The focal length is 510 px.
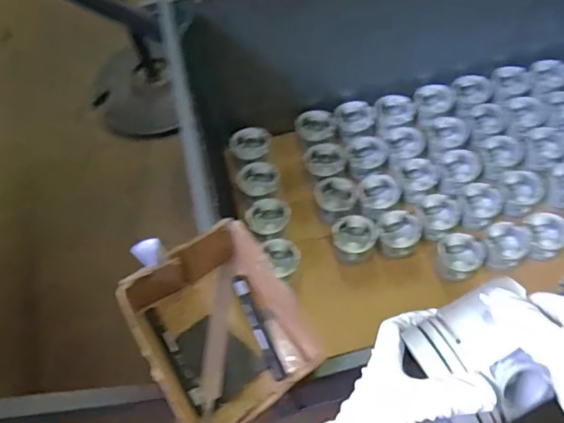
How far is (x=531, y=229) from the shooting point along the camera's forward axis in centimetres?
108.1

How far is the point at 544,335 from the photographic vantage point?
0.320 metres

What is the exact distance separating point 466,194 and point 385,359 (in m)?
0.840

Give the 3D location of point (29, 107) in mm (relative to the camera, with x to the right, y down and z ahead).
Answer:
(-857, -353, 1780)

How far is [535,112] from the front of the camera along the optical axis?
1227mm

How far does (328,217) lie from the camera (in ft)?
3.850

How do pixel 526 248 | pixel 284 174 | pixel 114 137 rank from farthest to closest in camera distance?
pixel 114 137 > pixel 284 174 > pixel 526 248

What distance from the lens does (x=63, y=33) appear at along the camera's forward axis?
6.091 feet

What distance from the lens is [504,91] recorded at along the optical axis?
1.255 metres

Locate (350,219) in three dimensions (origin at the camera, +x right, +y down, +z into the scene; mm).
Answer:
(155, 17, 1128)

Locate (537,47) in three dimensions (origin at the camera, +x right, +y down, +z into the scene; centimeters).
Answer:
(66.1, -42.6, 127.2)

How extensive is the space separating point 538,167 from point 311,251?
0.577 metres

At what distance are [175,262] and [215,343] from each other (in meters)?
0.104

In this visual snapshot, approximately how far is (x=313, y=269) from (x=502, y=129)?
0.576 meters

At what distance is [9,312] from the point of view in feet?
4.489

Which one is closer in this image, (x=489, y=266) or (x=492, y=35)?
(x=489, y=266)

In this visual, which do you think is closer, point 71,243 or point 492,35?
point 492,35

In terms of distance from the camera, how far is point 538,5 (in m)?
1.182

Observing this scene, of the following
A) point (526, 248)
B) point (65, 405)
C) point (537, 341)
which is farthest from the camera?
point (526, 248)

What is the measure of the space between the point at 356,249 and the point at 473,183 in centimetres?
31.7

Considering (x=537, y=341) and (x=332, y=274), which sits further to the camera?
(x=332, y=274)

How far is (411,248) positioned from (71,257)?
93.5 cm

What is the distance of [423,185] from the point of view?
3.821ft
